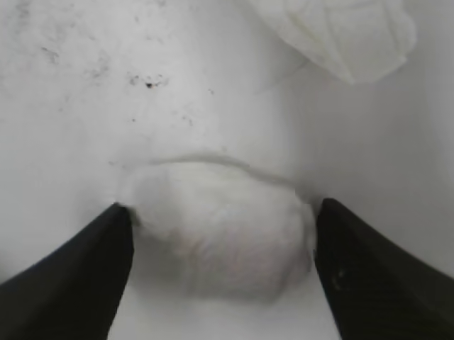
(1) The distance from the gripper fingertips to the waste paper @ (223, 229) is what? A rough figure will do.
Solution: I'd put it at 0.01 meters.
